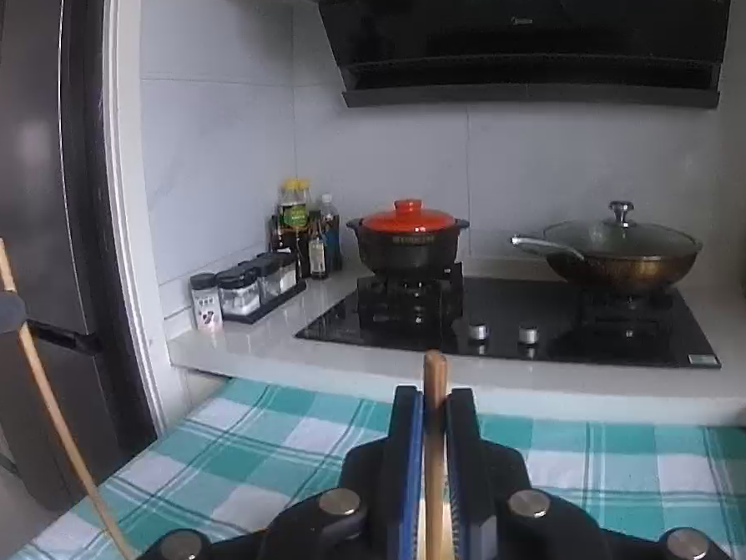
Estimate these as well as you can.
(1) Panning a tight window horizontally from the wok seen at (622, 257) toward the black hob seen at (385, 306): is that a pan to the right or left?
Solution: left
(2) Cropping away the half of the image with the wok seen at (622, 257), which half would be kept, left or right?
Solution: left
